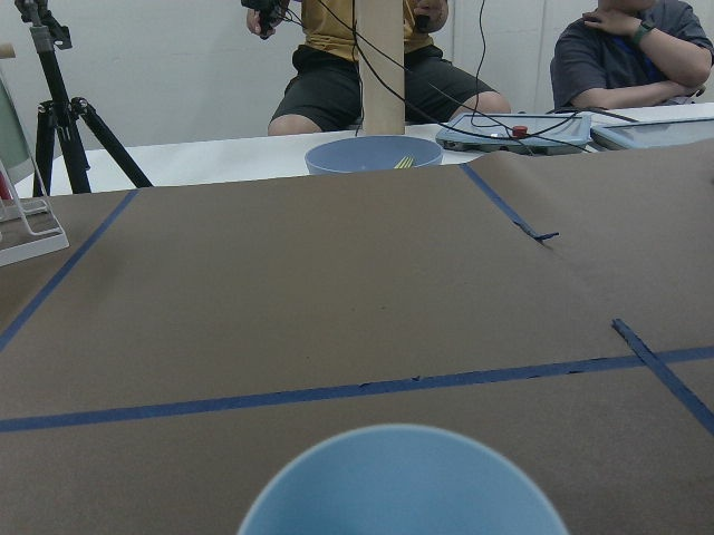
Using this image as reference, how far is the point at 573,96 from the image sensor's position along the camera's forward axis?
5.097 ft

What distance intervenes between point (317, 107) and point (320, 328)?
1.091 metres

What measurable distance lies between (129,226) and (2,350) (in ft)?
0.667

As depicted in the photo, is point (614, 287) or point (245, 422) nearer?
point (245, 422)

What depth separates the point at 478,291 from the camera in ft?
1.224

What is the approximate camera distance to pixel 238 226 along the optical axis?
1.649 ft

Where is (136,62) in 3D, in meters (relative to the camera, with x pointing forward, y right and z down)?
(2.150, -0.917, -0.863)

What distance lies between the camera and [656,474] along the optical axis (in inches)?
8.99

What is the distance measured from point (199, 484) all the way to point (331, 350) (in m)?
0.112

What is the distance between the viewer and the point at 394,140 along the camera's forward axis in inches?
31.88

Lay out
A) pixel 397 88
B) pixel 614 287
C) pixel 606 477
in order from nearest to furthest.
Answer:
1. pixel 606 477
2. pixel 614 287
3. pixel 397 88

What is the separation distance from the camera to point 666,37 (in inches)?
58.98

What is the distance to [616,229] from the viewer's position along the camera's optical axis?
17.91 inches

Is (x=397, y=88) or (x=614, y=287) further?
(x=397, y=88)

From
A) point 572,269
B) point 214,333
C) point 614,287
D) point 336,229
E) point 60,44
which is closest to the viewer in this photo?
point 214,333

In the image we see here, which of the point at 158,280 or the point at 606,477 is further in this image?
the point at 158,280

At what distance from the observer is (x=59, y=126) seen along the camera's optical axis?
710mm

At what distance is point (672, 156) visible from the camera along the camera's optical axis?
629 mm

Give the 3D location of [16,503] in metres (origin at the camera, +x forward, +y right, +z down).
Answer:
(0.232, -0.154, 0.105)

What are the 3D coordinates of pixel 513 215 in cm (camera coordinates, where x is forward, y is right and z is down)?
(48.9, 14.7, -5.2)

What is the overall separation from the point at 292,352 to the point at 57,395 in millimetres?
136

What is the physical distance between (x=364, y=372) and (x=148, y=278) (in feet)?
0.707

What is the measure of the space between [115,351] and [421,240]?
0.256 metres
